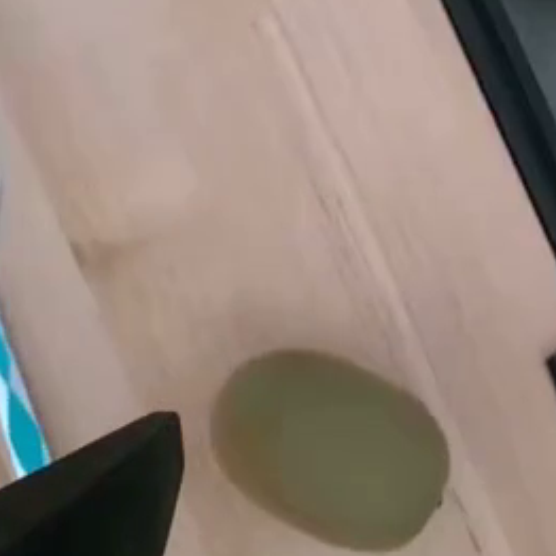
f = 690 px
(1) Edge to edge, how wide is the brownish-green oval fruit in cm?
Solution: approx. 4.6 centimeters
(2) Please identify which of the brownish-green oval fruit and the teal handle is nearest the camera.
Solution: the brownish-green oval fruit
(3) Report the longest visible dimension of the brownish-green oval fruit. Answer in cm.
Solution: approx. 7.2 centimeters
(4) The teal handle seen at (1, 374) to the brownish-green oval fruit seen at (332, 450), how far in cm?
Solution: approx. 10.8 centimeters
